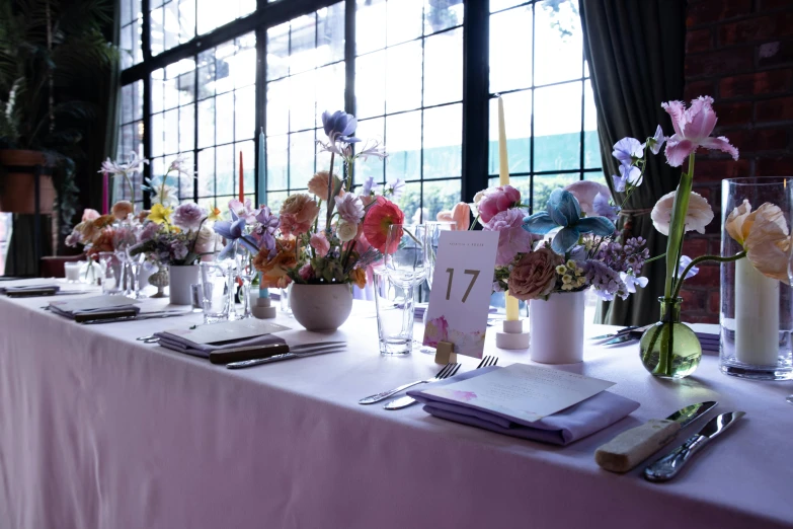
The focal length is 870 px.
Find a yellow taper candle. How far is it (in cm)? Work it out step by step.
Location: (502, 182)
Edge pixels: (500, 99), (510, 320)
Size in the image = sqrt((510 - 500)^2 + (320 - 99)^2) = 221 px
Real size: about 26.6 cm
Distance from the camera = focal length * real size / size in the image = 870 * 26.6 / 221 = 104.7 cm
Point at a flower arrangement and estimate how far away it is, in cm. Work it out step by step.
Location: (316, 231)
Edge pixels: (257, 268), (385, 156)
Size in the image = sqrt((385 - 257)^2 + (268 - 156)^2) = 170 px
Real size: about 23.1 cm
Distance from the camera = focal length * real size / size in the image = 870 * 23.1 / 170 = 118.2 cm
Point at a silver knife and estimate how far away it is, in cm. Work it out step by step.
Location: (647, 438)
Edge pixels: (598, 464), (715, 401)
Size in the image = sqrt((715 - 598)^2 + (464 - 401)^2) = 133 px
Real size: about 10.3 cm
Distance from the camera = focal length * real size / size in the image = 870 * 10.3 / 133 = 67.4 cm
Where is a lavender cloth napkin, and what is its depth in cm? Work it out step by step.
Location: (539, 429)
Edge pixels: (407, 392), (638, 406)
Size in the image = sqrt((638 - 407)^2 + (406 - 392)^2) = 231 px
Real size: about 19.4 cm
Distance from the camera = focal length * real size / size in the image = 870 * 19.4 / 231 = 73.1 cm
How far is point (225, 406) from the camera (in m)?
0.931
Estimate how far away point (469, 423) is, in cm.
74.4
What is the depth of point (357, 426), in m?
0.785
